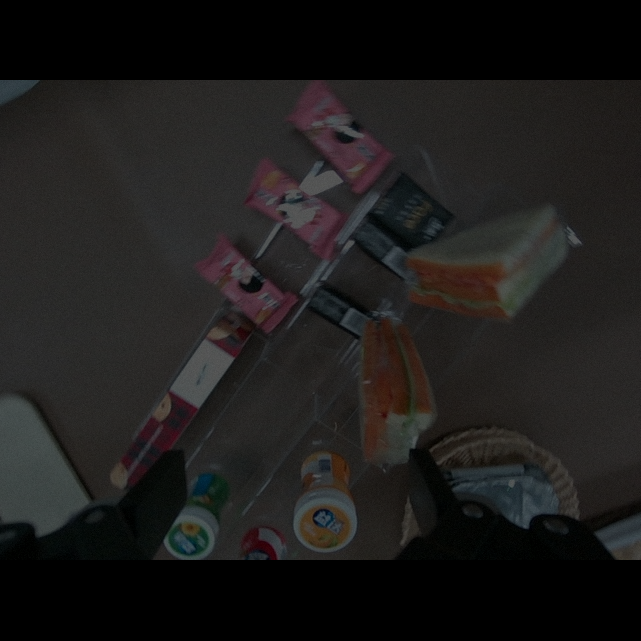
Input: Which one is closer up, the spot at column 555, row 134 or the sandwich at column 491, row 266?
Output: The sandwich at column 491, row 266.
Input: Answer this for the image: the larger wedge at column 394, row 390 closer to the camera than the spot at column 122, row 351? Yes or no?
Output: Yes.
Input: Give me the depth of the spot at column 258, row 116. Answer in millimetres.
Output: Approx. 485 millimetres.
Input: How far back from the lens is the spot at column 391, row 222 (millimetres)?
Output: Approx. 390 millimetres.
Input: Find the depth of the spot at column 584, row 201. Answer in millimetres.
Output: Approx. 501 millimetres.
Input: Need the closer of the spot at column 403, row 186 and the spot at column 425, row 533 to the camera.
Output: The spot at column 425, row 533.
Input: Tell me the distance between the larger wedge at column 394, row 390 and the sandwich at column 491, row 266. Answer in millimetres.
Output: Approx. 117 millimetres.
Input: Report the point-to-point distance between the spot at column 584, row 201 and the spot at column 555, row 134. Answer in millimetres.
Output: Approx. 95 millimetres.
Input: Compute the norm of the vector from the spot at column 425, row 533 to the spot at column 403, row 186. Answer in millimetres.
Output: Approx. 340 millimetres.
